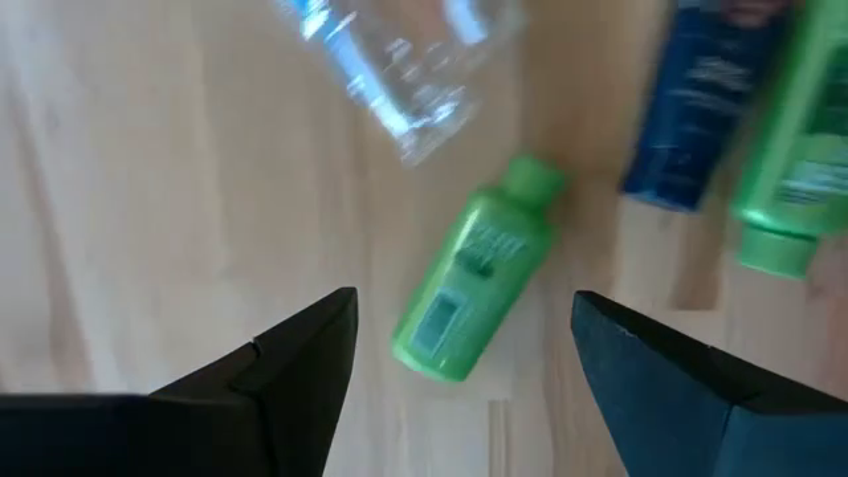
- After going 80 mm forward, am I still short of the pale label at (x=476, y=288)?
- no
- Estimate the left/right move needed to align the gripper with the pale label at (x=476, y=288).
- 9 mm to the right, approximately.
